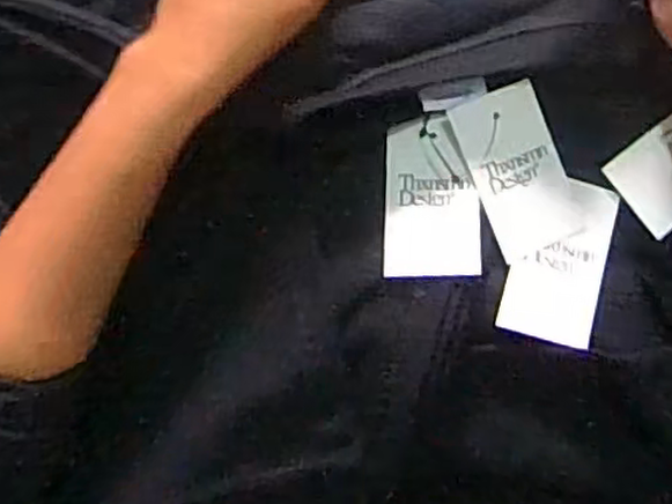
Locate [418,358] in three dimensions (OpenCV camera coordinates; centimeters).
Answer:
(4.0, 4.9, 38.4)

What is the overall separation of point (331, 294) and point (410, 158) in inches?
2.90

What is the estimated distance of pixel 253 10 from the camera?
13.61 inches

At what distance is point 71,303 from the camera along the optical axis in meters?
0.363

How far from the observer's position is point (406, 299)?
0.383m

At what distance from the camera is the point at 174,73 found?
0.344 meters

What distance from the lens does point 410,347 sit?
0.384m

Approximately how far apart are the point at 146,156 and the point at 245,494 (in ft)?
0.514

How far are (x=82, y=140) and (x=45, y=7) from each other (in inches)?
3.23

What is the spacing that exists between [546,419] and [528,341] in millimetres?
38

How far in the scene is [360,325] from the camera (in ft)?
1.266

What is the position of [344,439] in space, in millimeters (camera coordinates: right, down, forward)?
(6, 85, 390)

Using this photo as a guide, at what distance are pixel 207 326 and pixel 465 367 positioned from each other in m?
0.120

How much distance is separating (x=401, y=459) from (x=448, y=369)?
0.046 m

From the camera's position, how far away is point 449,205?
0.385 m

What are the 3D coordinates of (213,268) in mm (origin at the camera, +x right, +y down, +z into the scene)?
(-53, 6, 383)

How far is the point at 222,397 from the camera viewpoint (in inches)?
15.18

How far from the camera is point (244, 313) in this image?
0.386 meters
